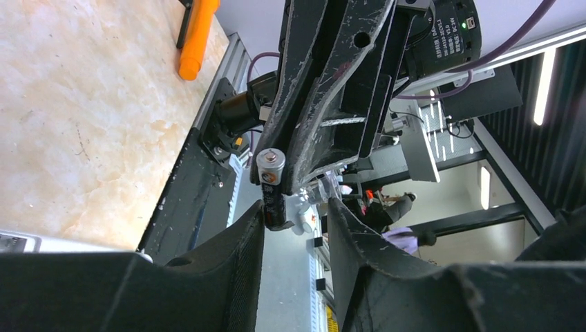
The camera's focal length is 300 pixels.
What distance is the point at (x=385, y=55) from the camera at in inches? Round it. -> 7 in
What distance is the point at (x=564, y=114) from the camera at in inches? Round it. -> 121 in
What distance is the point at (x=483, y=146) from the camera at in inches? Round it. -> 181 in
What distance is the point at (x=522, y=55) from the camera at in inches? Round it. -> 28 in
